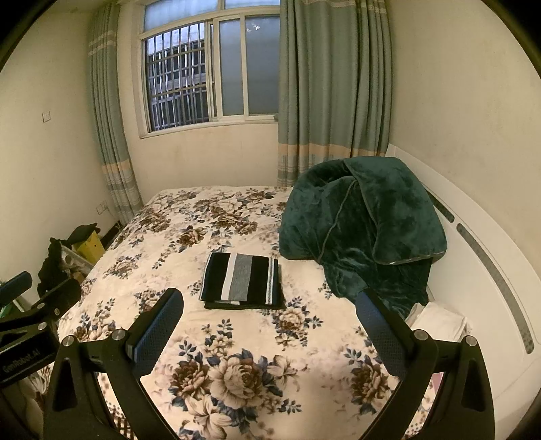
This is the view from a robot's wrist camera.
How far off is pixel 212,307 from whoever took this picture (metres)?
Approximately 0.731 m.
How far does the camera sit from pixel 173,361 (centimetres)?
It's roughly 53.7 cm from the lens.
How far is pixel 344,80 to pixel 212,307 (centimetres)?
Looks like 158.4 cm.
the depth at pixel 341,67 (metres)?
Maybe 1.076 m.
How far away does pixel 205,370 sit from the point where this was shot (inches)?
That's 20.8 in.
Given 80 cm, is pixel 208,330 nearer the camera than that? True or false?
true
